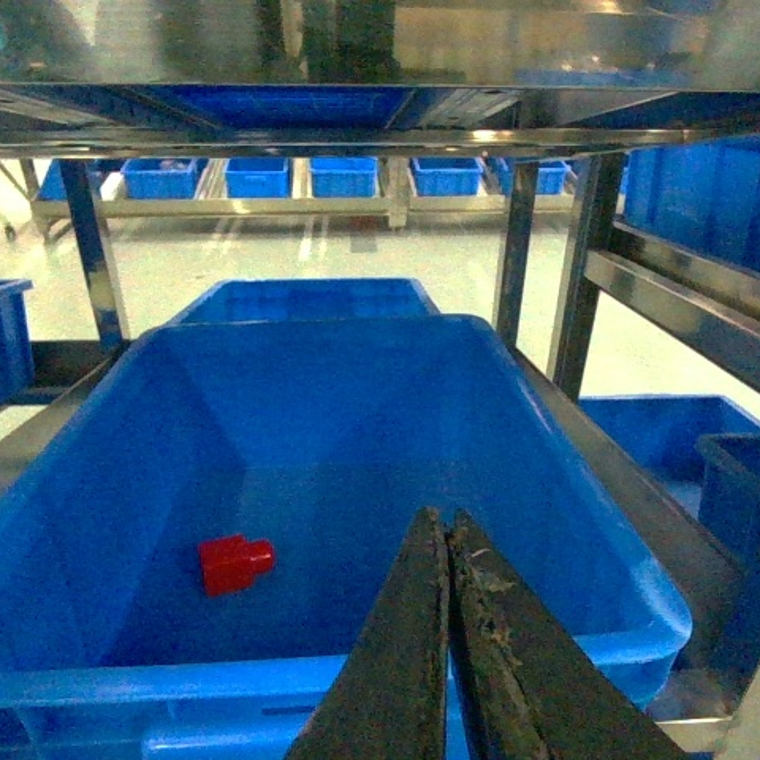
What's the camera depth reading for the blue box? (in millimetres)
From the viewpoint of this photo, the blue box is 228mm away.
How wide should I open the fingers to get around the red block? (in millimetres)
The width across the red block works out to 60mm.
Give an estimate of the distance between the red block and the blue box. (in millimetres)
The red block and the blue box are 291mm apart.
